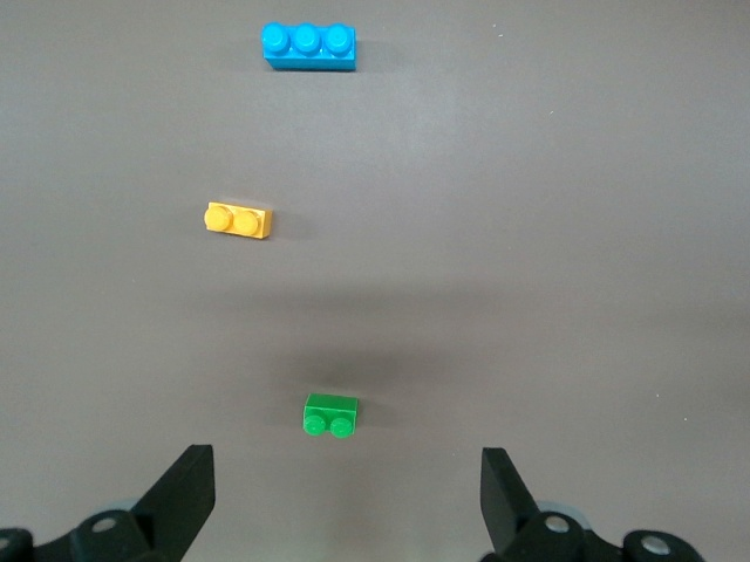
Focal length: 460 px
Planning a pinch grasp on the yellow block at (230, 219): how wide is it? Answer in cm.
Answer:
Approximately 3.2 centimeters.
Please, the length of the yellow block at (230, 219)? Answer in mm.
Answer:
Roughly 71 millimeters.
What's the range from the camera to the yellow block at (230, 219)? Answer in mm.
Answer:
About 497 millimeters from the camera.
